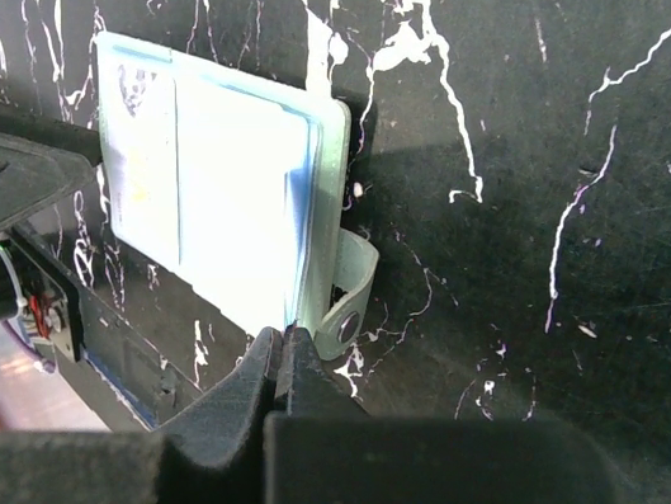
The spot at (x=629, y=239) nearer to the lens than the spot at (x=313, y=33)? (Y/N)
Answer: Y.
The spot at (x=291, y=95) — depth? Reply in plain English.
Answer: Approximately 7.0 inches.
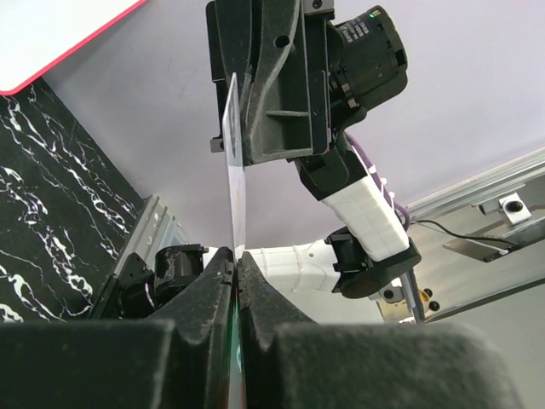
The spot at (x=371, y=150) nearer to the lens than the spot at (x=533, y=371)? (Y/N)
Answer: Y.
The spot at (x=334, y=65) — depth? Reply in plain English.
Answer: Approximately 11.4 inches.
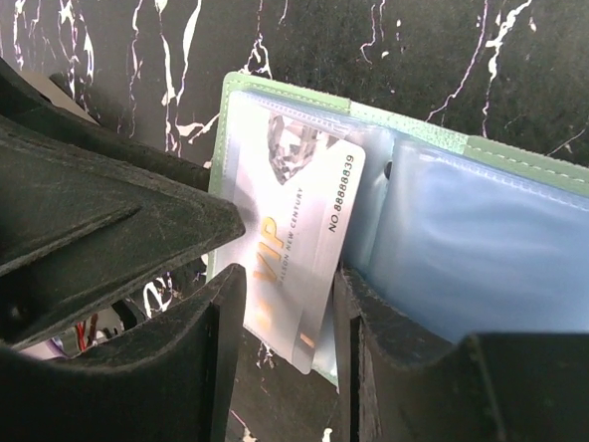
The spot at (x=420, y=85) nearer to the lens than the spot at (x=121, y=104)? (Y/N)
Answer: Y.
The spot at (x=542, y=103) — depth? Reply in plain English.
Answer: Approximately 4.1 inches.
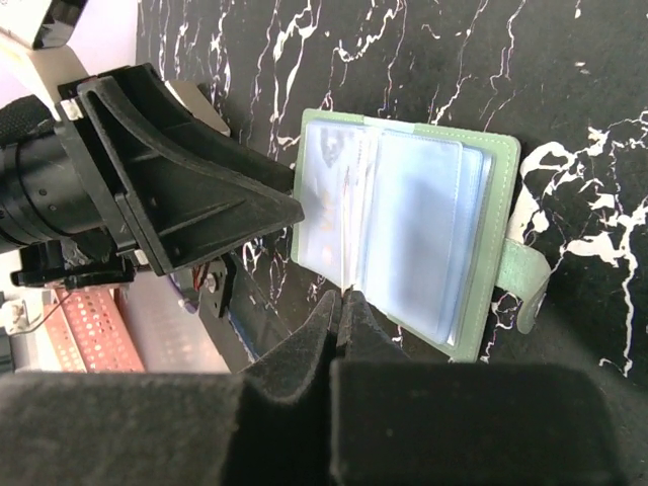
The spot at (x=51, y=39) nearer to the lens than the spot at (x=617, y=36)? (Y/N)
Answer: N.
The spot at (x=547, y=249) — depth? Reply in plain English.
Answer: Approximately 6.6 inches.
